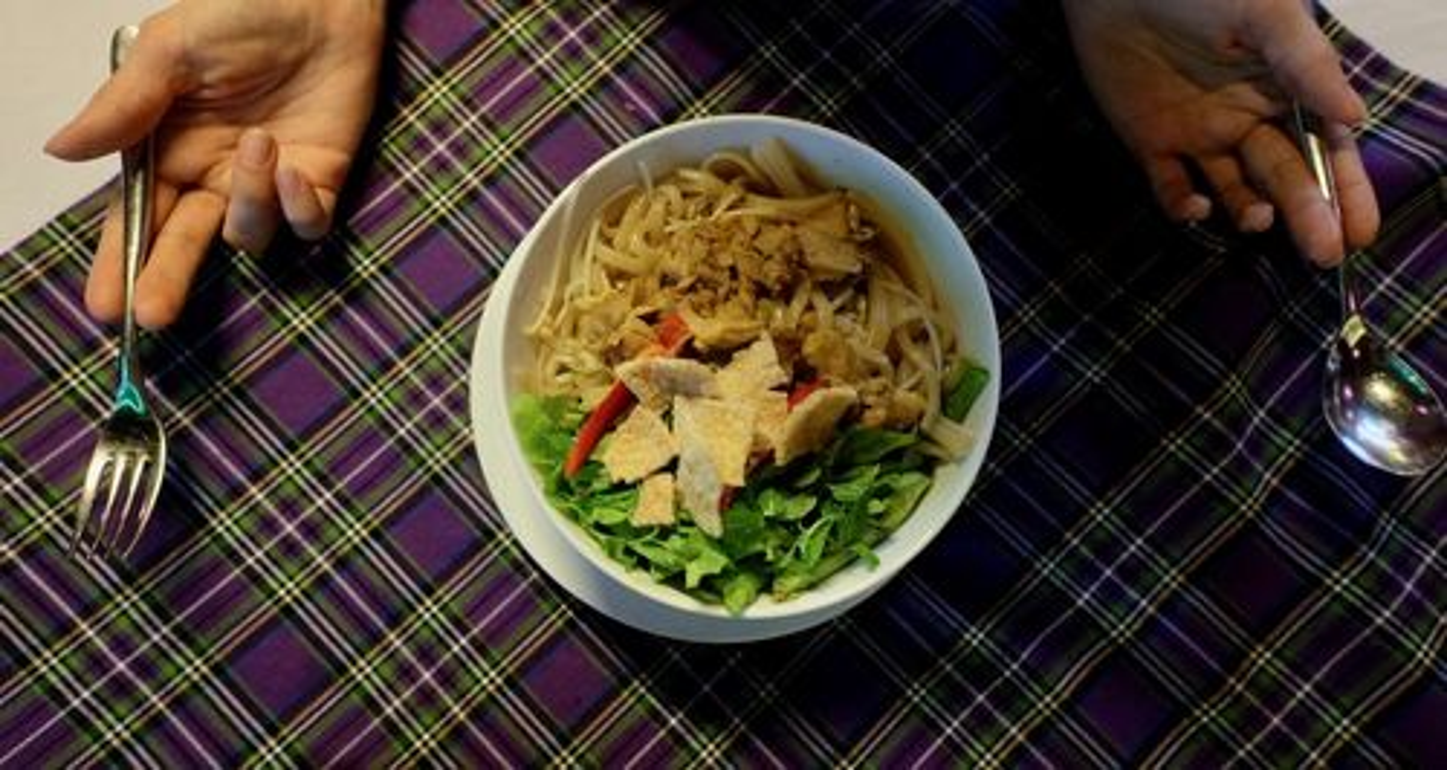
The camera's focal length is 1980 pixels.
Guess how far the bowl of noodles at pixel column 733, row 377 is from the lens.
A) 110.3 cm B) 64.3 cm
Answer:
B
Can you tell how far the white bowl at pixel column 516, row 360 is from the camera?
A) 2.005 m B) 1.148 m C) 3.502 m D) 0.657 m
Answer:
D
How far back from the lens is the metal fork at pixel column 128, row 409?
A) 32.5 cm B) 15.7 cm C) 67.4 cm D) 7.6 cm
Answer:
C
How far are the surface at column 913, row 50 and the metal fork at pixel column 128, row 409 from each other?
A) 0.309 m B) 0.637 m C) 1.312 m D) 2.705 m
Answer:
A
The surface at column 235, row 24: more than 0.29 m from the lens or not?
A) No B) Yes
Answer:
B
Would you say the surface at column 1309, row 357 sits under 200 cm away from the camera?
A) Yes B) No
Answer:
A
